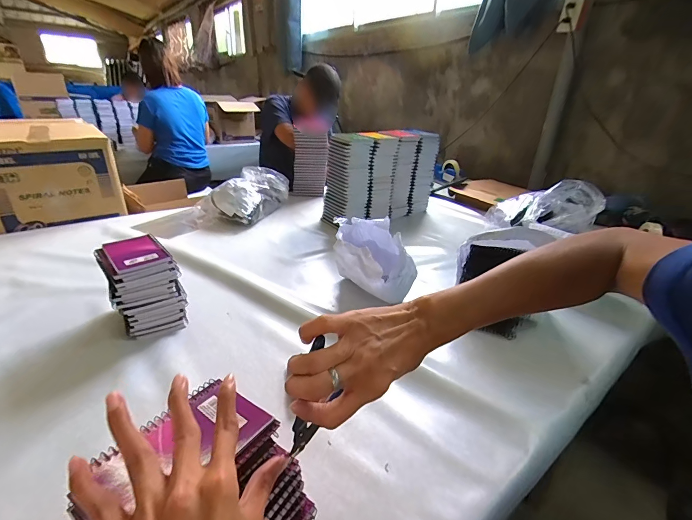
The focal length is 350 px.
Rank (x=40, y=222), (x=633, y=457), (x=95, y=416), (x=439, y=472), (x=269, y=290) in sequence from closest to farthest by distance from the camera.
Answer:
(x=439, y=472) → (x=95, y=416) → (x=269, y=290) → (x=40, y=222) → (x=633, y=457)

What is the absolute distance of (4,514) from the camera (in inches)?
14.32

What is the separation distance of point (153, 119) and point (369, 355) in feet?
7.468

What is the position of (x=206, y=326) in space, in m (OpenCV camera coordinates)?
(-0.272, 0.130, 0.678)

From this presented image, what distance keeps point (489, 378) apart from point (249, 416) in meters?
0.425

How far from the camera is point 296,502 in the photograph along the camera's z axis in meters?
0.327

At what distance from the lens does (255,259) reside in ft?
3.063

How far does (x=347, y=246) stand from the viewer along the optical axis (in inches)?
29.93

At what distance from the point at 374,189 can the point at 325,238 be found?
251 millimetres

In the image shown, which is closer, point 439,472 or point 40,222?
point 439,472

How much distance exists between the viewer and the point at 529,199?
1082mm

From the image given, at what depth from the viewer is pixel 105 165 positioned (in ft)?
3.650

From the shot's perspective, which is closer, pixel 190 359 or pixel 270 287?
pixel 190 359

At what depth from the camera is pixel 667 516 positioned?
1.155 meters

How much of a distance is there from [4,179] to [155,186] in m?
0.606

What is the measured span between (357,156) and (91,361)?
85.1 centimetres

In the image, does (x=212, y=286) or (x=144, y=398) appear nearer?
(x=144, y=398)

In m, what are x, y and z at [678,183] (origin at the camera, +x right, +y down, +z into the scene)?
(1.200, -0.277, 1.258)

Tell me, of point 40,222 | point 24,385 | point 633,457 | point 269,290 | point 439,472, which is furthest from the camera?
point 633,457

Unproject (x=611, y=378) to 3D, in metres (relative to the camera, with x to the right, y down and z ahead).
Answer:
(0.448, 0.200, 0.589)

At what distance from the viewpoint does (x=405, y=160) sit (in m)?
1.217

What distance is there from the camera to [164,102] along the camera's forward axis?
2.050 m

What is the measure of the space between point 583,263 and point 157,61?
2412 millimetres
